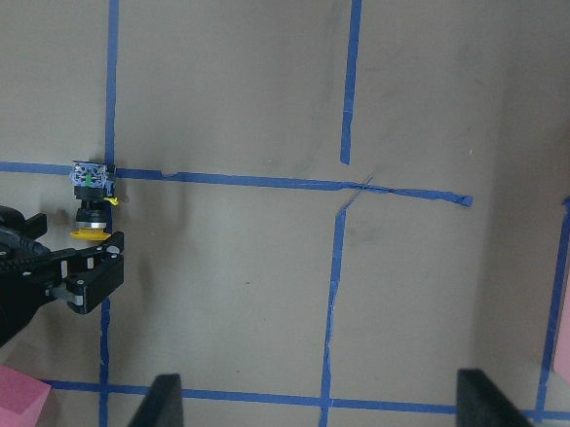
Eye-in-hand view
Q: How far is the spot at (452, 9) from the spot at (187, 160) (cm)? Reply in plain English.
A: The segment joining the spot at (452, 9) and the spot at (187, 160) has a length of 30.5 cm.
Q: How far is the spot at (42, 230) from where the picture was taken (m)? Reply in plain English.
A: From the viewpoint of this photo, the spot at (42, 230) is 0.445 m away.
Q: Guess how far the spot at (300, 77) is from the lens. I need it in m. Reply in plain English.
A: The camera is separated from the spot at (300, 77) by 0.457 m.
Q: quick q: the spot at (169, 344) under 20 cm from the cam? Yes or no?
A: No.
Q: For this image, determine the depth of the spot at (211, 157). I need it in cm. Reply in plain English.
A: From the lens, the spot at (211, 157) is about 46.6 cm away.
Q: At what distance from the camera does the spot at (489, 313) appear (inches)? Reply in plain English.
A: The spot at (489, 313) appears at a camera distance of 19.1 in.
